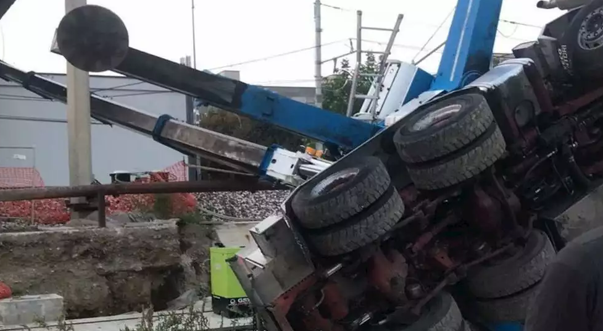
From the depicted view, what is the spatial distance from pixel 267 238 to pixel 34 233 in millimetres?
4221

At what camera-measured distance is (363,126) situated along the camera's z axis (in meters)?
6.62

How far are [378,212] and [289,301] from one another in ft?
2.76

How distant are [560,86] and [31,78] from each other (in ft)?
20.9

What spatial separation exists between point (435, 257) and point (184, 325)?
6.19 ft

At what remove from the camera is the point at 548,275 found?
1.77 metres

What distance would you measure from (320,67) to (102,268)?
20.7 metres

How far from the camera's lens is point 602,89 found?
20.1 feet

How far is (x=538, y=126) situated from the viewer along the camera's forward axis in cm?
598

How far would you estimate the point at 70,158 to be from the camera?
10530 millimetres

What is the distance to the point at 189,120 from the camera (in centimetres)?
2483

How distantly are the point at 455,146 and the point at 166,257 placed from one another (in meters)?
4.92

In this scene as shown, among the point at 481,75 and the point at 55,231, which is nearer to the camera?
the point at 481,75

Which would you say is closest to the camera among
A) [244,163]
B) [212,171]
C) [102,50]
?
[102,50]

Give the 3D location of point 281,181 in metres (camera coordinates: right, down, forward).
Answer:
(-0.17, 0.14, 6.34)

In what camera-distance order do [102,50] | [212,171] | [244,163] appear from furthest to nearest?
[212,171], [244,163], [102,50]

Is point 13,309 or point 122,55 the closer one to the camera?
point 122,55

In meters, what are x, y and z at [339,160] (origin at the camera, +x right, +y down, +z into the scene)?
(0.26, -0.03, 5.34)

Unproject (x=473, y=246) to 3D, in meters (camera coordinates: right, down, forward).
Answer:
(1.30, 0.61, 5.77)

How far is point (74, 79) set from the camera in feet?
32.0

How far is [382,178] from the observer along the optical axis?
484 centimetres

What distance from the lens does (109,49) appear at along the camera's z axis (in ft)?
17.7
